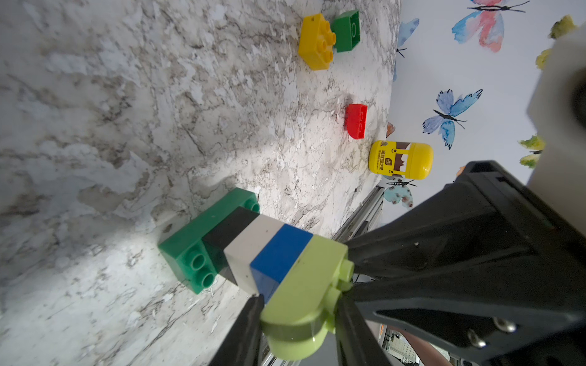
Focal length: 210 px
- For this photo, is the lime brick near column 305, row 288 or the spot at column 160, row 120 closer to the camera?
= lime brick near column 305, row 288
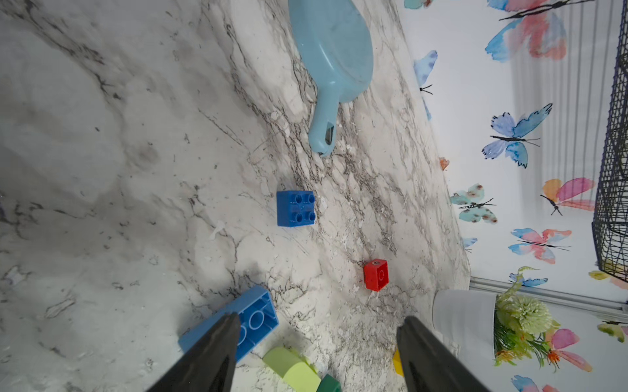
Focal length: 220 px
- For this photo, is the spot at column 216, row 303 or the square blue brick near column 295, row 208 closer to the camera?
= spot at column 216, row 303
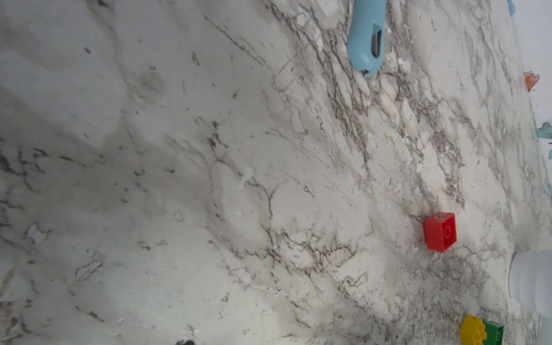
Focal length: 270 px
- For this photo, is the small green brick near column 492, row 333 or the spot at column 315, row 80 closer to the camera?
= spot at column 315, row 80
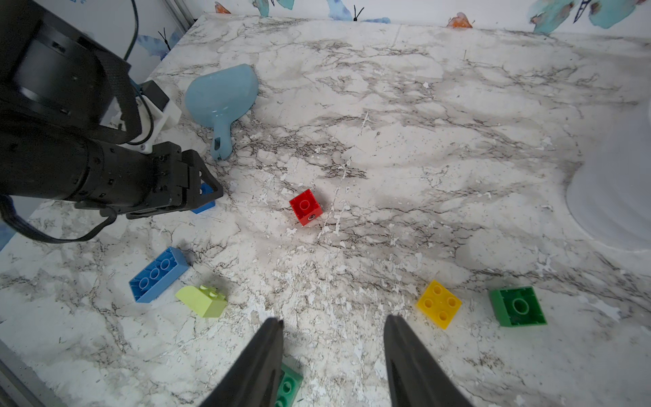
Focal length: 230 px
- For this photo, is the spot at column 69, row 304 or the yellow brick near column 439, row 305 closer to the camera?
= yellow brick near column 439, row 305
